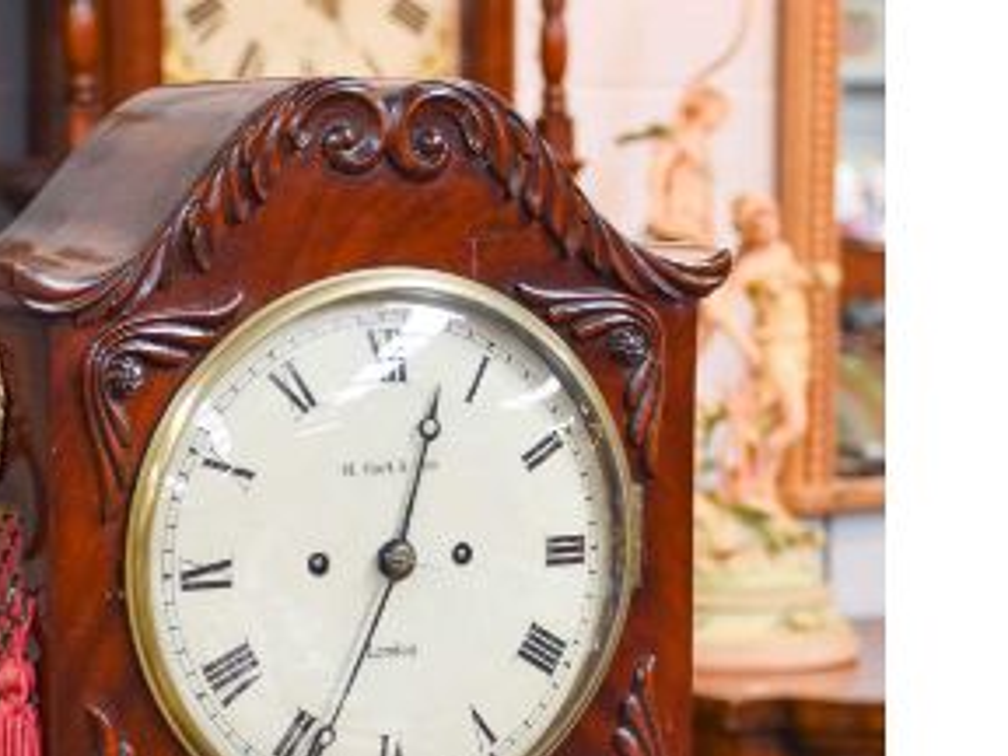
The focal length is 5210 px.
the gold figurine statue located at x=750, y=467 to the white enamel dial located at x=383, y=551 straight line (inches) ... 89.9
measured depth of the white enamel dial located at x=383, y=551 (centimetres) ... 194.7
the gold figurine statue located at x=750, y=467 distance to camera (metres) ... 4.204
